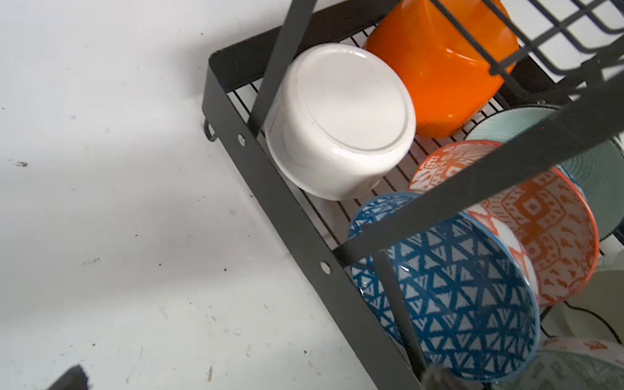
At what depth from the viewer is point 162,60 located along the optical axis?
308 mm

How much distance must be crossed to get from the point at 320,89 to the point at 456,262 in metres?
0.14

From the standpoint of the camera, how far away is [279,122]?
0.833 feet

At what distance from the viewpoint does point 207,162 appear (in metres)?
0.29

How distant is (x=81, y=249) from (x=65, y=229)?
18 mm

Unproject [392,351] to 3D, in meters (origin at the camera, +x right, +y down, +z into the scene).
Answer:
(0.044, 0.083, 0.227)

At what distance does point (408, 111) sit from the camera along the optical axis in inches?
11.00

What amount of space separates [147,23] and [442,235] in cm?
29.9

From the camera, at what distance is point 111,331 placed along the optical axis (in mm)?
225

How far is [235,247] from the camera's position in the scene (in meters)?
0.28

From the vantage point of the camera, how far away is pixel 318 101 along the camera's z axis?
0.833 feet

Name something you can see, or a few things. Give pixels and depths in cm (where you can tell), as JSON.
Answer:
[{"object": "orange bowl", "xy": [440, 60], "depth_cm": 28.5}, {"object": "table", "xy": [16, 78], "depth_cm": 25.5}, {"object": "white bowl", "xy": [345, 112], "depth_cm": 25.9}, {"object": "rack", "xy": [226, 78]}, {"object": "blue bowl", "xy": [453, 300], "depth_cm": 26.8}]

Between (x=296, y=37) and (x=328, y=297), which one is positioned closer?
(x=296, y=37)

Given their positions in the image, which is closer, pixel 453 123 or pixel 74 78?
pixel 74 78

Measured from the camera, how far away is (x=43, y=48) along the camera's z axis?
0.893 ft

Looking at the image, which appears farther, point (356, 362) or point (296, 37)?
point (356, 362)

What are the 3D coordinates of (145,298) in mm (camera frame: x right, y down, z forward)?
(-114, 65, 239)

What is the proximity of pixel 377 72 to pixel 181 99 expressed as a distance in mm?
162
